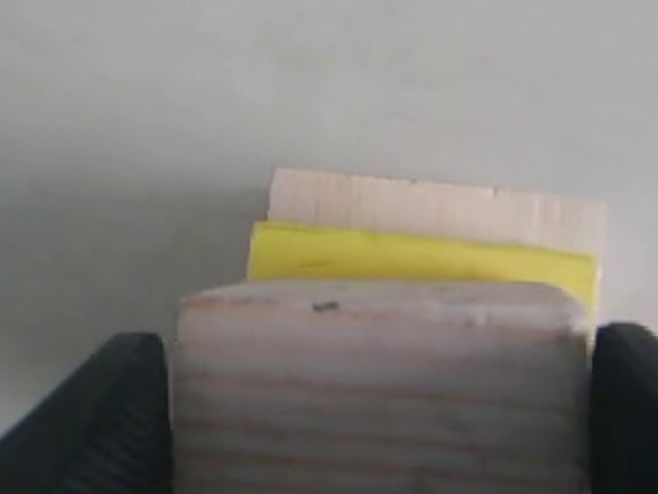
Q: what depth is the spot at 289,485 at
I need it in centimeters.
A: About 12.2 centimeters.
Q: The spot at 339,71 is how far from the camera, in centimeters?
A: Close to 31.5 centimeters.
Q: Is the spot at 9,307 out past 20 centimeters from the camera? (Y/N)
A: Y
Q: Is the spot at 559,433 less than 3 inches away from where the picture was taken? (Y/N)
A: N
